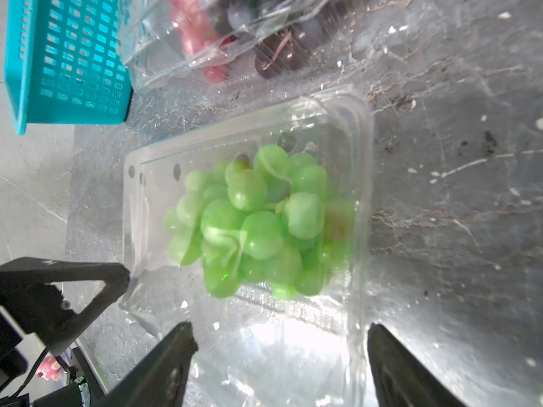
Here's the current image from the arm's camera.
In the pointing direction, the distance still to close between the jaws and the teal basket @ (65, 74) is 22.4 cm.
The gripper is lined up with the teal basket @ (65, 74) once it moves 24.5 cm left and 9.5 cm up.
